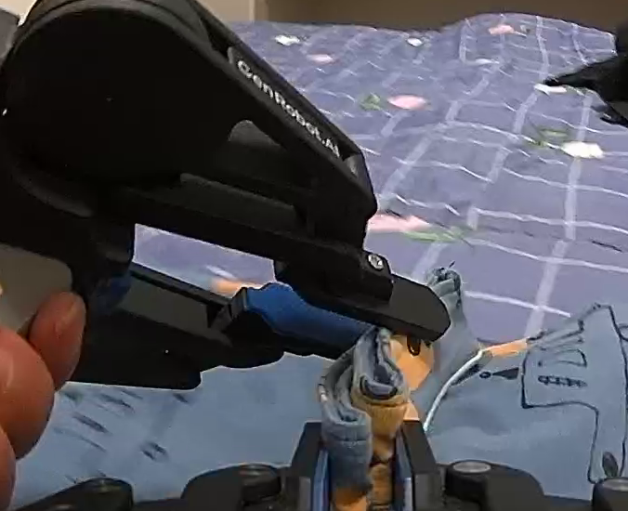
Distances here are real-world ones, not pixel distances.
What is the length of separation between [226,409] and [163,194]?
0.15 m

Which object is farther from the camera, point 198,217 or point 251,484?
point 198,217

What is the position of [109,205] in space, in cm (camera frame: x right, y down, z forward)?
(-4.5, -1.1, 14.7)

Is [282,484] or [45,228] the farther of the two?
[45,228]

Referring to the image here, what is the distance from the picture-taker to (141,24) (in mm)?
118

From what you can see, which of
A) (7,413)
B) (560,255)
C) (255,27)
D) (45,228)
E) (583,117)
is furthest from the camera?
(255,27)

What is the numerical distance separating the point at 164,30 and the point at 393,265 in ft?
0.89

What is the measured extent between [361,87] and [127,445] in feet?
2.20

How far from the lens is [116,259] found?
0.15 meters

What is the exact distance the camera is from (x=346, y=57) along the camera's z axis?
1.05m

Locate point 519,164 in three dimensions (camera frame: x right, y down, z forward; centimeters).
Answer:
(16.9, -7.6, 54.9)

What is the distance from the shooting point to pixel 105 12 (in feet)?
0.38

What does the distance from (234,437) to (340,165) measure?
14.3cm

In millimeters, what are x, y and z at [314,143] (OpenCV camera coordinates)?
(0, -25, 151)

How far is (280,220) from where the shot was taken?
166 millimetres

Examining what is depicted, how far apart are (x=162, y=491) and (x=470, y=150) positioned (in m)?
0.42

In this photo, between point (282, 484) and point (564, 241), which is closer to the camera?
point (282, 484)

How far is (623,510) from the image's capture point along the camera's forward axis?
3.04 inches

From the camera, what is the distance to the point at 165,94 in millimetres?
131

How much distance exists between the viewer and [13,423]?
117 millimetres

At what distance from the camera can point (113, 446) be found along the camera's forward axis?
0.25 m

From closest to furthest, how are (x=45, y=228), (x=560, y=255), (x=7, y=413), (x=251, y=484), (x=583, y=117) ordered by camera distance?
(x=251, y=484) → (x=7, y=413) → (x=45, y=228) → (x=560, y=255) → (x=583, y=117)

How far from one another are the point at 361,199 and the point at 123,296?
0.07 m
